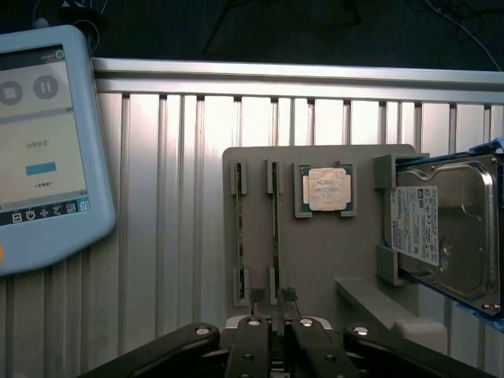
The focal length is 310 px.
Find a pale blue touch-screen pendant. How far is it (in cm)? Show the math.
Pixel: (39, 150)
Opposite edges: (57, 26), (57, 261)
Size in the image = 261 - 26 = 235 px
Real size ≈ 22.5 cm
Depth = focal length × real size / size in the image = 310 × 22.5 / 235 = 29.7 cm
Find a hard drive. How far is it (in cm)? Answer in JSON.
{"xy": [438, 228], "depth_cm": 23.4}
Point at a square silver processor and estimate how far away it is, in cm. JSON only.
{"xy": [329, 190], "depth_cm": 31.4}
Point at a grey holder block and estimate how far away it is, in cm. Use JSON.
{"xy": [315, 261], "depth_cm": 32.8}
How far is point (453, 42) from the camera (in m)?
1.171
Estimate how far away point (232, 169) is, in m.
0.305
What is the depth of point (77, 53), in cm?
29.7
